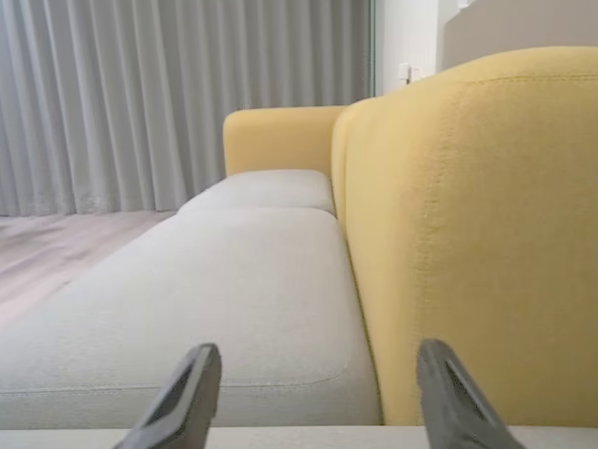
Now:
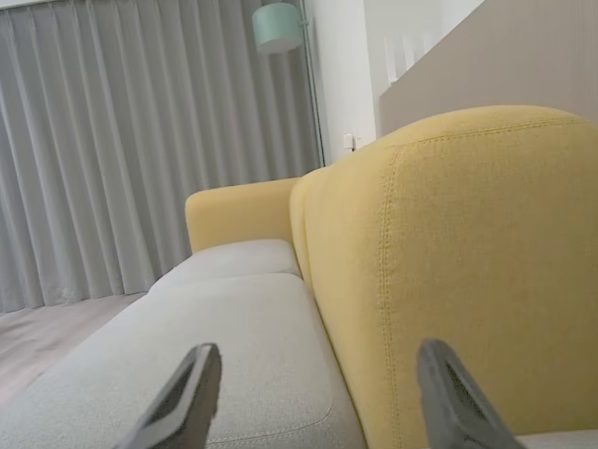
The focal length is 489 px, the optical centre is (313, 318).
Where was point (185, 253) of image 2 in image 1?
[220, 174]
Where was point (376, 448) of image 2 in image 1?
[392, 416]
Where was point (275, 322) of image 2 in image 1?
[301, 262]
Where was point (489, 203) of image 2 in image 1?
[561, 163]
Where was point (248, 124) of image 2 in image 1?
[298, 41]
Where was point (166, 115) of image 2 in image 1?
[213, 23]
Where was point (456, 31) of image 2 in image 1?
out of view
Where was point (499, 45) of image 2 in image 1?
out of view
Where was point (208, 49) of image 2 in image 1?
out of view
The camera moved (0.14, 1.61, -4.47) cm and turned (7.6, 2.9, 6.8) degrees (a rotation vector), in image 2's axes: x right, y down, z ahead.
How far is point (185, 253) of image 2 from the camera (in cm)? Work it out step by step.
In image 1: (220, 174)
Lens distortion: small
With the camera's turn undone = (220, 174) rotated by (-7.6, -2.9, -6.8) degrees = (185, 254)
Disparity in y = 254 - 253 = 1 px, too small to triangulate
Depth ~ 376.5 cm
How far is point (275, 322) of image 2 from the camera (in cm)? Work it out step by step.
In image 1: (301, 262)
Lens distortion: small
With the camera's turn undone = (301, 262) rotated by (-7.6, -2.9, -6.8) degrees = (274, 330)
Disparity in y = 330 - 322 = 8 px, too small to triangulate
Depth ~ 99.6 cm
